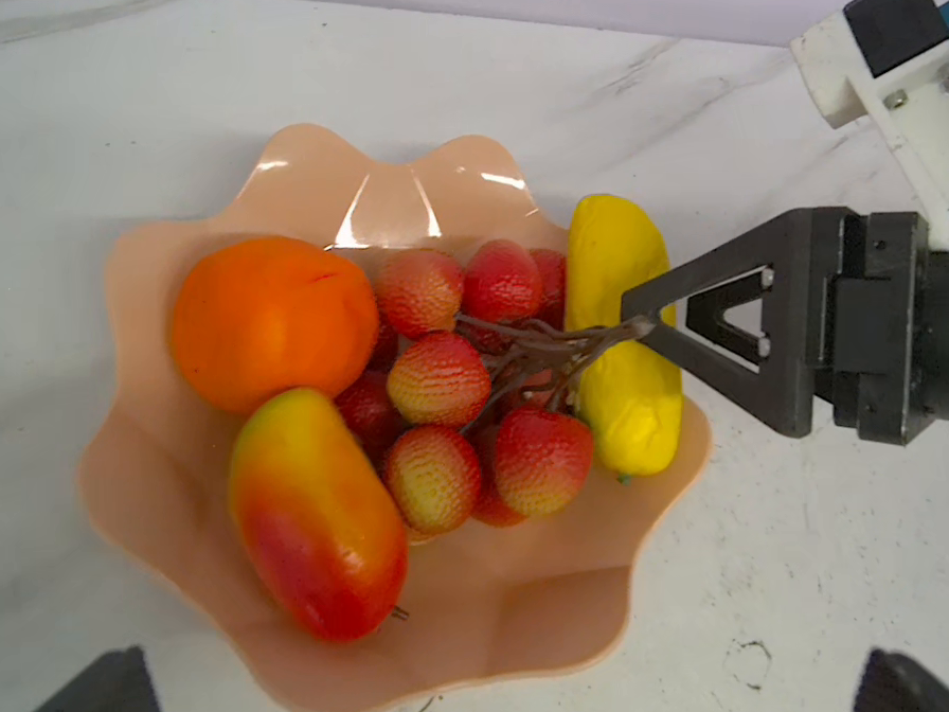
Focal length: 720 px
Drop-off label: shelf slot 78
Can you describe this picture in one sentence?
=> A wavy-edged peach bowl of fruit sits on a white marbled surface, with a black robot gripper reaching in from the right.
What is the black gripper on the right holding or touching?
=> Its tip is at the brown stem of the bunch of bumpy red fruits.
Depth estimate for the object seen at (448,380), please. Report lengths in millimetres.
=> About 276 millimeters.
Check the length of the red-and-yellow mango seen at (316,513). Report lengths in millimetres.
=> About 79 millimeters.
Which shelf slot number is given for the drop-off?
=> The drop-off is shelf slot 78.
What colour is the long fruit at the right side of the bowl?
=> Bright yellow
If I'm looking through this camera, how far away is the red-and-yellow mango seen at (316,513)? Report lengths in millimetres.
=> About 232 millimeters.
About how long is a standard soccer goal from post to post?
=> A standard full-size soccer goal is about 7.32 metres wide.
